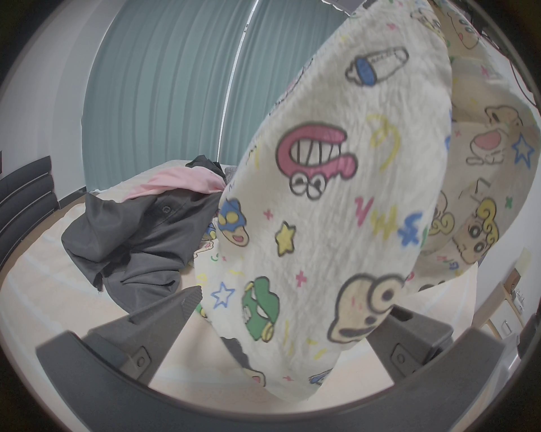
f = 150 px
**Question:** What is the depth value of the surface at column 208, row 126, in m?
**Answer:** Around 1.17m.

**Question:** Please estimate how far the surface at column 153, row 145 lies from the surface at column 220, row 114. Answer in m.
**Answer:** approx 0.72m

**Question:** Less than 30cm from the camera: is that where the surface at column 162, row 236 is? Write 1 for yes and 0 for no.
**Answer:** 1

